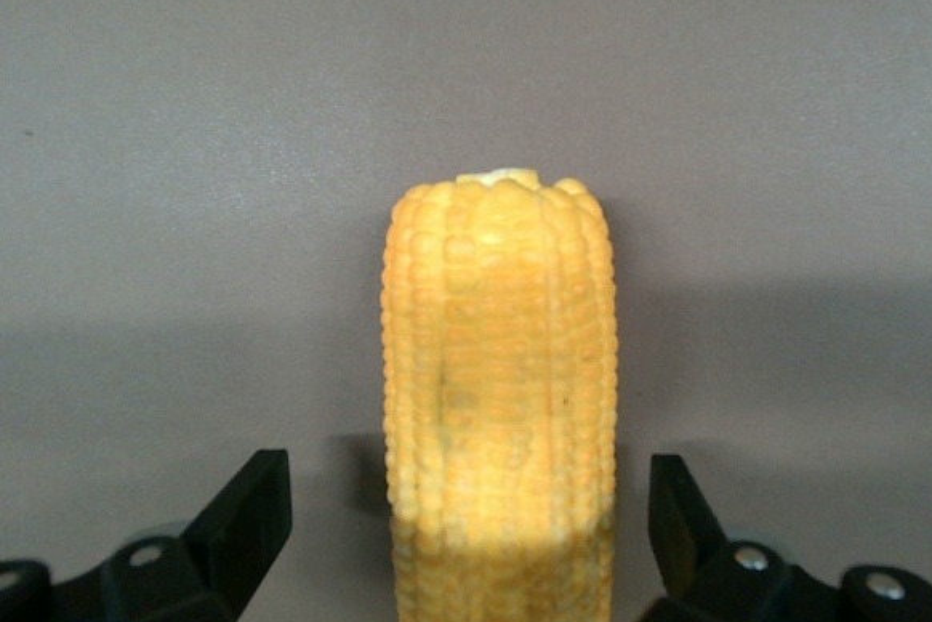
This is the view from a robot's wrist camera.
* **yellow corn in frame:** yes
